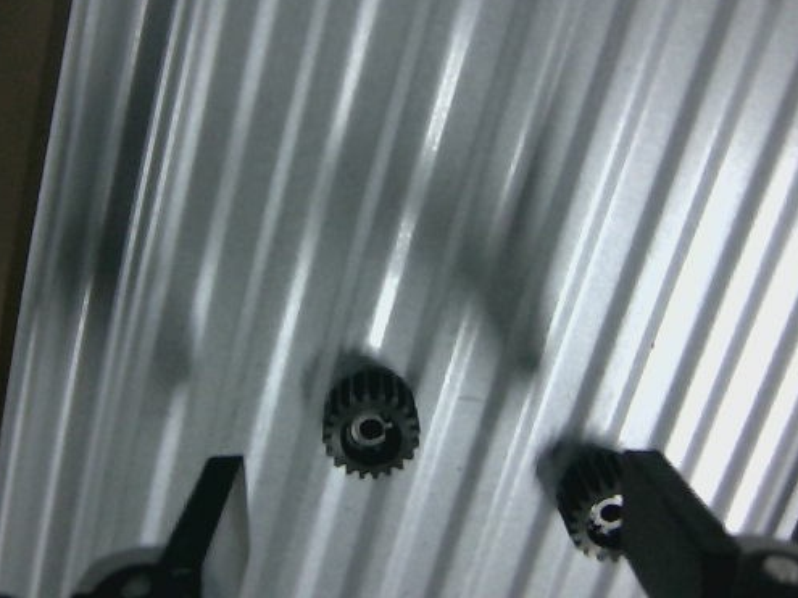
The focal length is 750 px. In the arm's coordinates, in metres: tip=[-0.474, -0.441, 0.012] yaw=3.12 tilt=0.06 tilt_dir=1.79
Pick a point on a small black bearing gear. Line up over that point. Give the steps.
Small black bearing gear: pixel (369, 419)
Spot straight below the gripper: (424, 443)
Offset right in the picture: about -0.012 m
Offset up in the picture: about 0.010 m
Picture right, in the arm's axes = (cos(yaw), sin(yaw)) = (cos(3.12), sin(3.12)) = (-1.000, 0.022)
Picture up, in the arm's axes = (-sin(yaw), cos(yaw)) = (-0.022, -1.000)
Move = offset right * picture right + offset up * picture up = -0.012 * (-1.000, 0.022) + 0.010 * (-0.022, -1.000) = (0.012, -0.010) m
New position = tip + move = (-0.474, -0.441) + (0.012, -0.010) = (-0.462, -0.451) m
Length of the move = sqrt(0.012^2 + (-0.010)^2) = 0.016 m
Lined up to begin with (within 0.02 m)? 0.016 < 0.02, so yes
